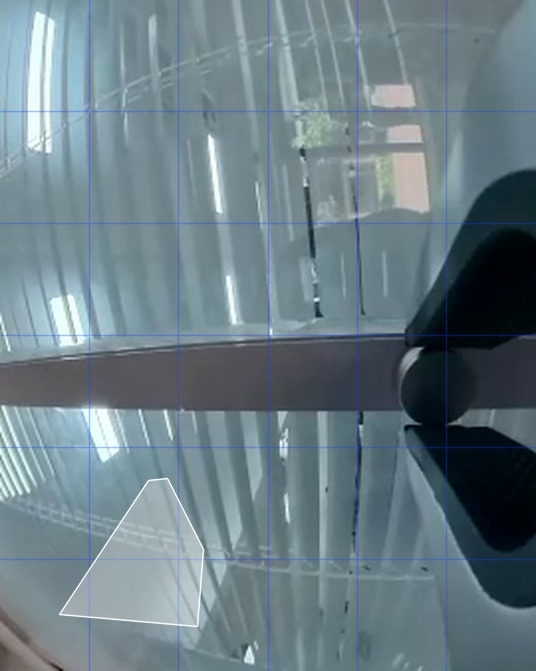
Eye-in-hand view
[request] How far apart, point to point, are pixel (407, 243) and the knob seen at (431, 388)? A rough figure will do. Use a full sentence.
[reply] The Euclidean distance from pixel (407, 243) to the knob seen at (431, 388) measures 0.06 m.
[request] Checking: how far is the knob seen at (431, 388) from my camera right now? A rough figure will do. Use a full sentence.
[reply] Relative to the camera, the knob seen at (431, 388) sits at a depth of 0.10 m.
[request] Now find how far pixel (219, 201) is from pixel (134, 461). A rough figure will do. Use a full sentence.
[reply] The actual distance between pixel (134, 461) and pixel (219, 201) is close to 0.18 m.
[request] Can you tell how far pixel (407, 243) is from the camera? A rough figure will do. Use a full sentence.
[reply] The camera's distance to pixel (407, 243) comes out to 0.13 m.
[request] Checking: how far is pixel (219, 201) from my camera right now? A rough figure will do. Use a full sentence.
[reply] In camera coordinates, pixel (219, 201) has a depth of 0.14 m.
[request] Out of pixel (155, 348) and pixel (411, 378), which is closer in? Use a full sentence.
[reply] Weighing pixel (155, 348) against pixel (411, 378) for camera distance, the nearer is pixel (411, 378).
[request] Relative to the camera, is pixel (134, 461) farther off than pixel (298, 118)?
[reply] yes
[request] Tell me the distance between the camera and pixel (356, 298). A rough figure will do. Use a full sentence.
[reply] The distance between the lens and pixel (356, 298) is 0.14 m.
